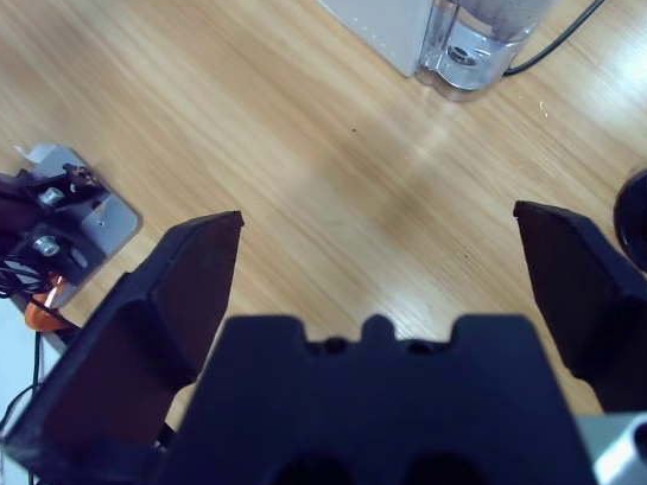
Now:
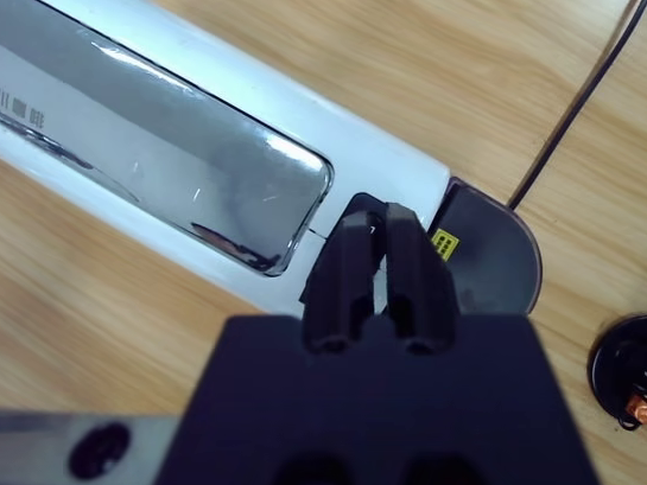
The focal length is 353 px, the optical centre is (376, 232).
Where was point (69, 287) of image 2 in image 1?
[107, 18]
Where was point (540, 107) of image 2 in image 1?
out of view
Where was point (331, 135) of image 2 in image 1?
out of view
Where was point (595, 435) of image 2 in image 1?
hidden
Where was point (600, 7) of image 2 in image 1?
out of view
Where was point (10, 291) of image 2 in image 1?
[42, 11]
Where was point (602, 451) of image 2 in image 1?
hidden
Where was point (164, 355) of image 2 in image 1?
[181, 102]
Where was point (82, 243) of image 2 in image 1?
out of view
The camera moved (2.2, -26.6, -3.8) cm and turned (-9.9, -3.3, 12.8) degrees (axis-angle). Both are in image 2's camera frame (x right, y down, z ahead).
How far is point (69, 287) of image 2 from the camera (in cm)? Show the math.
Same point in image 1: (107, 18)
Lens distortion: too large to triangulate
Depth ≈ 36.1 cm
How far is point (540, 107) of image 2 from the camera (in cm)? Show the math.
Same point in image 1: out of view, so can't triangulate
Depth ≈ 33.8 cm
